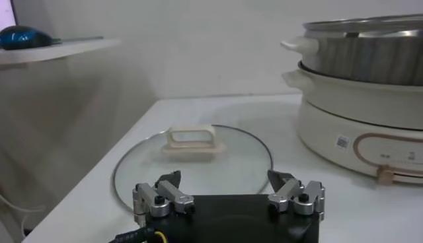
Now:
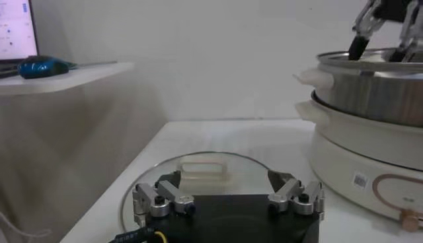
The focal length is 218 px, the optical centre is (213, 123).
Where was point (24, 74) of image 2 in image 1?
[4, 44]
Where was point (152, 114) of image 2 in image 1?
[141, 92]
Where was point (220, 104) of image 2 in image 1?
[210, 80]
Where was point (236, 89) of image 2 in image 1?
[225, 65]
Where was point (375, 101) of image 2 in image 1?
[357, 62]
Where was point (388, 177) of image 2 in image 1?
[368, 137]
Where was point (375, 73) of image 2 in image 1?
[360, 34]
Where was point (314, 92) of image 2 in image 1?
[301, 61]
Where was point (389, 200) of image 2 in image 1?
[369, 158]
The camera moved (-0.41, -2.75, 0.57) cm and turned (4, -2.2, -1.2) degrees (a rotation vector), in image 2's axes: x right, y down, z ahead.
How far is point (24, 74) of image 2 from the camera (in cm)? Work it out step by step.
Match in image 1: (4, 44)
Lens distortion: small
Corrected for the turn = (4, 44) rotated by (-4, 2.2, 1.2) degrees = (25, 59)
Shift in y = 59 - 74 = -15 px
Pixels from centre = 59 - 123 = -64 px
Depth = (focal length * move down - pixels from centre * move ahead) / shift = (218 * (-2.75) - (-64) * 0.57) / (-15) = (-599.5 - (-36.48)) / (-15) = -563.02 / (-15) = 37.5 cm
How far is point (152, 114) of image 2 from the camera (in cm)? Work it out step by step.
Match in image 1: (141, 92)
Lens distortion: small
Corrected for the turn = (141, 92) rotated by (-4, 2.2, 1.2) degrees = (151, 106)
Shift in y = 106 - 114 = -8 px, too small to triangulate
Estimated depth: about 74.4 cm
